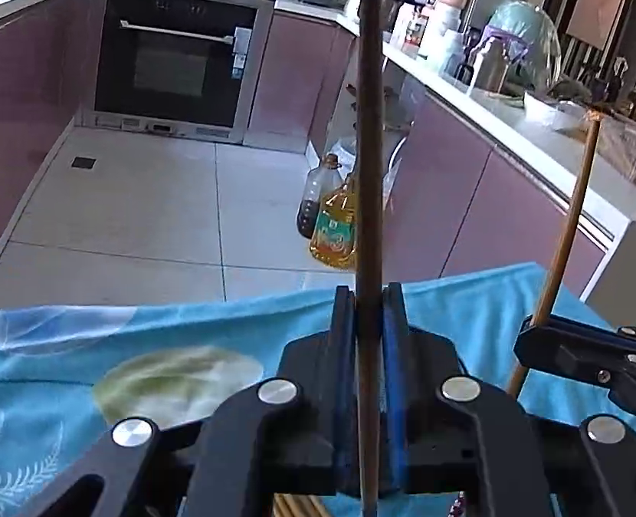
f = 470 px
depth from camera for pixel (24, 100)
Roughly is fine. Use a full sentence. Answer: Pixel (24, 100) is at a depth of 1.3 m.
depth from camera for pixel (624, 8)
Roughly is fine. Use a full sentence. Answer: Pixel (624, 8) is at a depth of 3.1 m.
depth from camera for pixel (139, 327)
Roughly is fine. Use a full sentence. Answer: Pixel (139, 327) is at a depth of 0.4 m.
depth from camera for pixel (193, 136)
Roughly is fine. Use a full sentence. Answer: Pixel (193, 136) is at a depth of 2.4 m.
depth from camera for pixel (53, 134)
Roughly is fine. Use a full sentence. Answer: Pixel (53, 134) is at a depth of 1.8 m.
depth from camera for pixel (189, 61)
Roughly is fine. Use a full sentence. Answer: Pixel (189, 61) is at a depth of 2.1 m.
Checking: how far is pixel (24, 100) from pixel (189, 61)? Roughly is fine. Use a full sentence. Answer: The vector from pixel (24, 100) to pixel (189, 61) has a length of 1.0 m.
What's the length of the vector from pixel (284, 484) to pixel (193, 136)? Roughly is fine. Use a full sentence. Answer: The 3D distance between pixel (284, 484) and pixel (193, 136) comes to 2.5 m.
